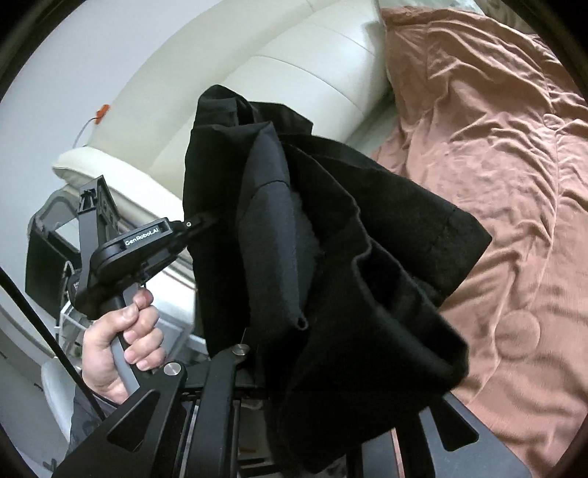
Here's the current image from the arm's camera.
Taking the spot at pixel (x=399, y=76) as the reference, the spot at pixel (x=240, y=80) is farther away by 14.5 cm.
Out of the spot at pixel (x=241, y=78) and the spot at pixel (x=417, y=113), closest to the camera is the spot at pixel (x=417, y=113).
Seen from the camera, the spot at pixel (x=272, y=52) lies at a depth of 52.4 cm.
Looking through the camera, the spot at pixel (x=123, y=344) is about 14.6 cm away.
From the viewpoint of this photo, the spot at pixel (x=484, y=263) is 18.7 cm away.
The vector from the spot at pixel (x=123, y=344) to the spot at pixel (x=272, y=52) has a length of 80.6 cm.
